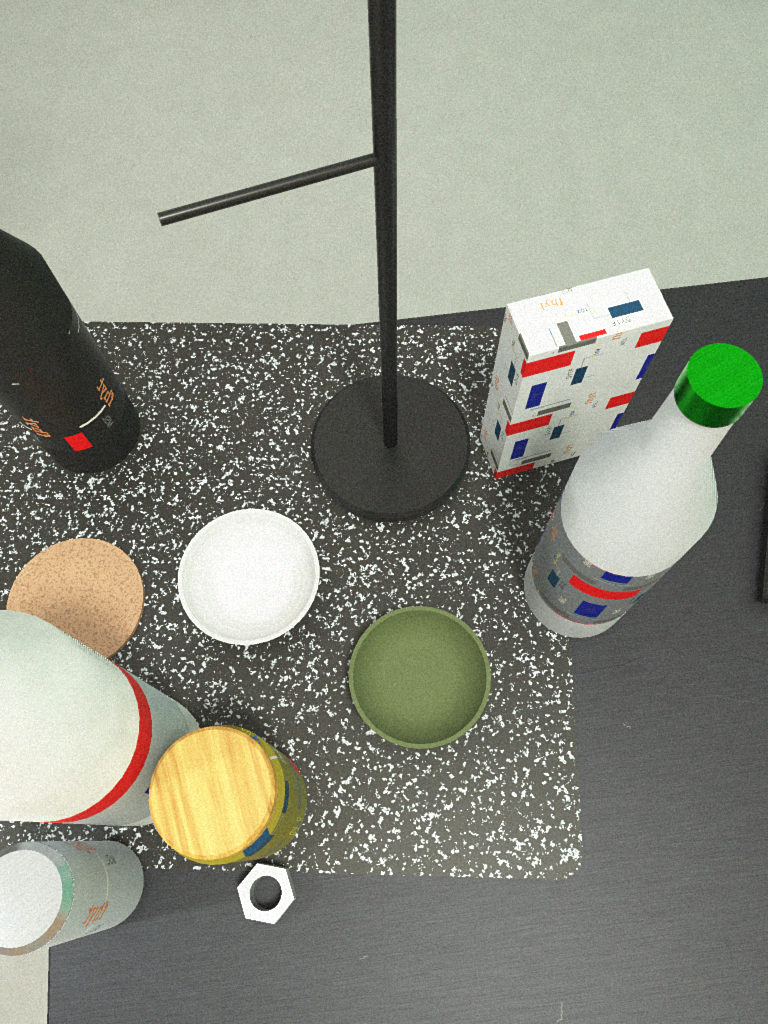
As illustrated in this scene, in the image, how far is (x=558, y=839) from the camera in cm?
54.7

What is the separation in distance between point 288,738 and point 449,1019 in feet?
0.657

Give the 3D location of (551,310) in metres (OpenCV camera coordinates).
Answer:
(0.100, -0.120, 0.490)

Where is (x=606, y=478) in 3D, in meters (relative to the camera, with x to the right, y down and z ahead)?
(0.112, -0.017, 0.413)

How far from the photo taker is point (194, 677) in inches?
23.24

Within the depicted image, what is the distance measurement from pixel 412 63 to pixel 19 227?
97.4 centimetres

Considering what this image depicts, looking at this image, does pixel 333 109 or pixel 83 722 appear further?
pixel 333 109

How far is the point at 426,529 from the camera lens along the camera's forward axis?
24.77 inches

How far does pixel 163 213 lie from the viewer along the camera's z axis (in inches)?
13.76

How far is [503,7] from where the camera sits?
200.1 centimetres

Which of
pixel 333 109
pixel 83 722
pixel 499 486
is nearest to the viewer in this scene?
pixel 83 722

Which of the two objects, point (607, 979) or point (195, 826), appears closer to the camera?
point (195, 826)

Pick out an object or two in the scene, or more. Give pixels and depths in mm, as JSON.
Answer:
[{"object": "bottle", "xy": [638, 499], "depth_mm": 401}, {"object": "can", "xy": [64, 891], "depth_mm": 418}]

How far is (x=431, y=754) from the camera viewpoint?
56.8 centimetres

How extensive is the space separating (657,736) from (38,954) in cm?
112.4

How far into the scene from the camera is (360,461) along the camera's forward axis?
0.636 metres

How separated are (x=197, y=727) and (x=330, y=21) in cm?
195.2

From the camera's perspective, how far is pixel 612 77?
1910mm
